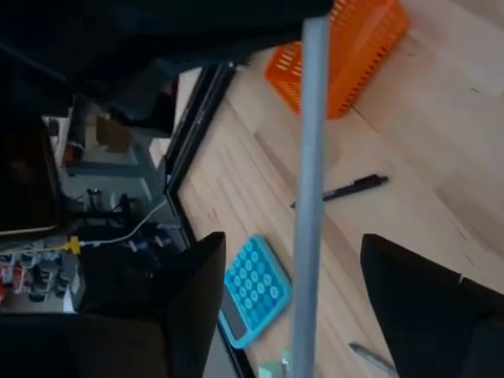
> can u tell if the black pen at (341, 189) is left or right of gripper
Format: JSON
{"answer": "right"}
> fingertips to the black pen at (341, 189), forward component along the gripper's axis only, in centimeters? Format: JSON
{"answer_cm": 27.9}
